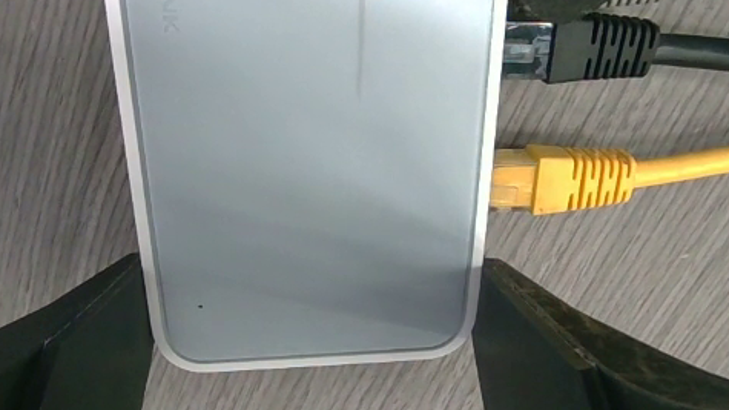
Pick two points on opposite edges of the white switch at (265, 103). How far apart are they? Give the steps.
Real size ≈ 6.9 cm
Edge pixels: (118, 107), (497, 98)
Size in the image = √((497 − 118)² + (107 − 98)²) = 379 px
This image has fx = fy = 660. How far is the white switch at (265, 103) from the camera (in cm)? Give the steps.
Distance from the camera = focal length × real size / size in the image = 660 × 6.9 / 379 = 12.0 cm
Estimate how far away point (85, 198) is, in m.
0.148
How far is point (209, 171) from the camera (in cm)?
12.3
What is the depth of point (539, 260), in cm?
16.6
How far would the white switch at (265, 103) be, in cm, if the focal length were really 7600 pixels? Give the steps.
Distance from the camera = focal length × real size / size in the image = 7600 × 6.9 / 379 = 138.4 cm
